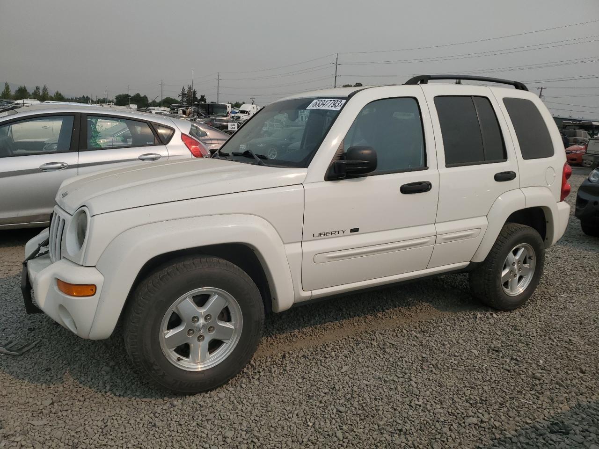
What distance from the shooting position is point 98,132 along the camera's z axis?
19.1ft

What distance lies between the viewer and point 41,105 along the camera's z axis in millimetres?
6051

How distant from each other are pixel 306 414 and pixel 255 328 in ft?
1.88

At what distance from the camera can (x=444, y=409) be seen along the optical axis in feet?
9.05

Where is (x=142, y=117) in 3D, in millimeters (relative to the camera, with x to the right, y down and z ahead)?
(-2033, -1395, 6191)

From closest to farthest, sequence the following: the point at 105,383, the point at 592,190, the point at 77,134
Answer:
the point at 105,383 < the point at 77,134 < the point at 592,190

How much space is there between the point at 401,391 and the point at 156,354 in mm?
1480

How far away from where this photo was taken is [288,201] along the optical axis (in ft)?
9.59

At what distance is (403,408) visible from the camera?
2.76m

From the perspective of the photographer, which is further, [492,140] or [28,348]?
[492,140]

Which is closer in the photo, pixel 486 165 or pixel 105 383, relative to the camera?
pixel 105 383

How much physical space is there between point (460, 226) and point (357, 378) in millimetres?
1418

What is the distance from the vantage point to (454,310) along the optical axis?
4176 millimetres

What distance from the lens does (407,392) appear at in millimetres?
2920

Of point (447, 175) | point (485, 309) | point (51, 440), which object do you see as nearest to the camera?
point (51, 440)

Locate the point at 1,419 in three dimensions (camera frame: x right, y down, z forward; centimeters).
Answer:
(-160, 104, 255)

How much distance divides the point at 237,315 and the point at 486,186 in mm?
2198

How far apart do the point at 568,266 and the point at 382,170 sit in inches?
137

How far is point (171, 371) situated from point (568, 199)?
10759 mm

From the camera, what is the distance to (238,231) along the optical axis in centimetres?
274

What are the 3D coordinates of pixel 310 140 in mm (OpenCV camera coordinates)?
(75, -573, 3236)

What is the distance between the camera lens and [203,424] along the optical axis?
2588 mm

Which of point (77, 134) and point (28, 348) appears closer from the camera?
point (28, 348)
